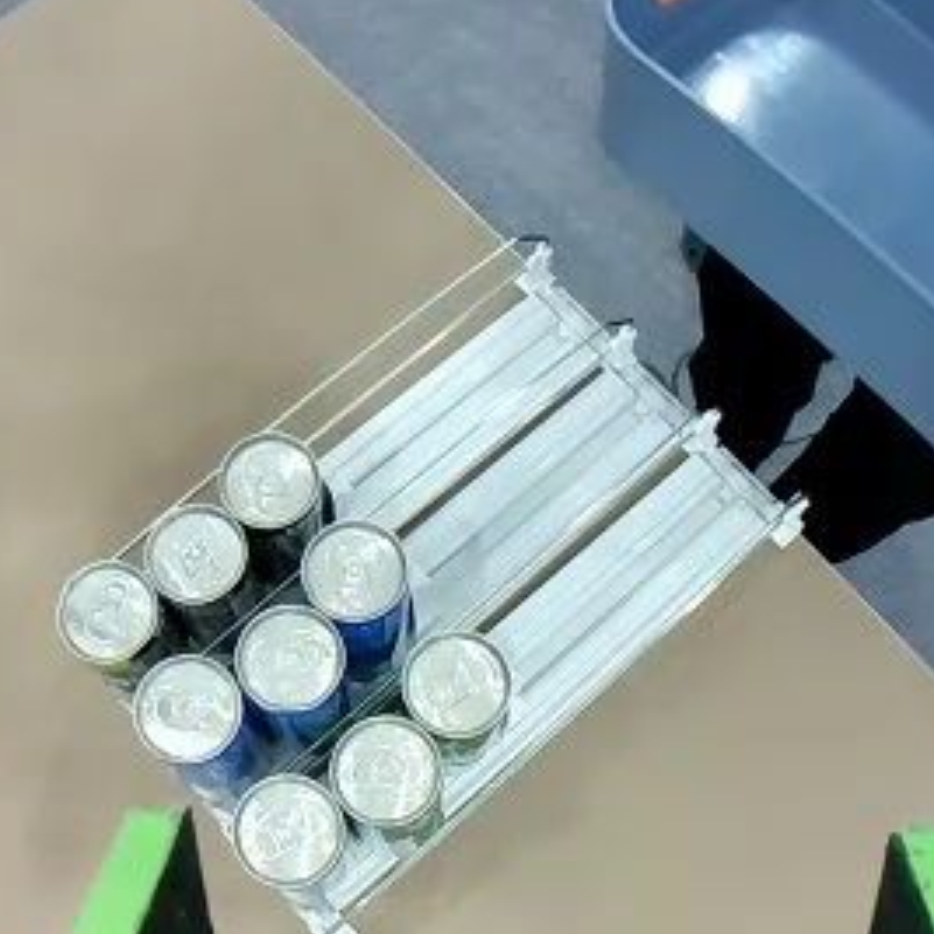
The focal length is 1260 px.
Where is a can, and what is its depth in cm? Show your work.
Pixel: (278, 662)
Edges: (248, 708), (341, 640)
Span in pixels = √((341 - 248)² + (708 - 640)²) = 115 px
Actual span ≈ 5.4 cm
Distance from the camera = focal length × actual span / span in pixels = 1260 × 5.4 / 115 = 59.2 cm
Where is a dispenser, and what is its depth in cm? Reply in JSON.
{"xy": [540, 473], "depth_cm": 76.6}
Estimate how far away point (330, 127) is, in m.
0.85
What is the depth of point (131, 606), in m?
0.59
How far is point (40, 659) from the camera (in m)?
0.71
